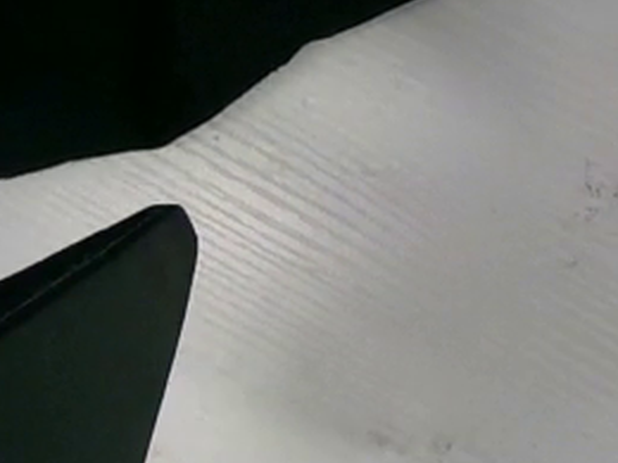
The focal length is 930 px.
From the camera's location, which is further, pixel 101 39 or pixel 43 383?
pixel 101 39

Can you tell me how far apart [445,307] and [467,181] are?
0.033 metres

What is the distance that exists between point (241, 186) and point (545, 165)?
72 millimetres

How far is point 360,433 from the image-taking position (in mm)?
246

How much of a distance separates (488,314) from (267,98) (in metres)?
0.074

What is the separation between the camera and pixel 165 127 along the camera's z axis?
216mm

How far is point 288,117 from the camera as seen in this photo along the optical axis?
0.217m

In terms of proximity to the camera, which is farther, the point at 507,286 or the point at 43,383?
the point at 507,286

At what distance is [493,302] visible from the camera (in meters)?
0.224

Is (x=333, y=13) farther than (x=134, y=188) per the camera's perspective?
No

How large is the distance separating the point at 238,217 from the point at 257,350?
36mm

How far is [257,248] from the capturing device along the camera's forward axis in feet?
0.759

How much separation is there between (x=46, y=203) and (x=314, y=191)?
66 millimetres

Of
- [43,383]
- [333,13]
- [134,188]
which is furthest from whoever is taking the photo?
[134,188]

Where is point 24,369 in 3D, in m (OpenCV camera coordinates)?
(-0.030, 0.014, 0.108)

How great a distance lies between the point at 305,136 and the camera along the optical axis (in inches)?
8.56

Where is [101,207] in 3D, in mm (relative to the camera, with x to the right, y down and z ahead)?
(-49, -6, 236)

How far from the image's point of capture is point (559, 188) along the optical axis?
0.209m

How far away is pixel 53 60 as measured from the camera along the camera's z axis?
0.211m

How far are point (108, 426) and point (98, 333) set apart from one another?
0.015m

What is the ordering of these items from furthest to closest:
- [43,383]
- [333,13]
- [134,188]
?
[134,188] > [333,13] > [43,383]

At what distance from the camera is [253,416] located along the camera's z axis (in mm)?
251

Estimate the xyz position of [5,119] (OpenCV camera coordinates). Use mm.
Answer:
(-67, -26, 222)
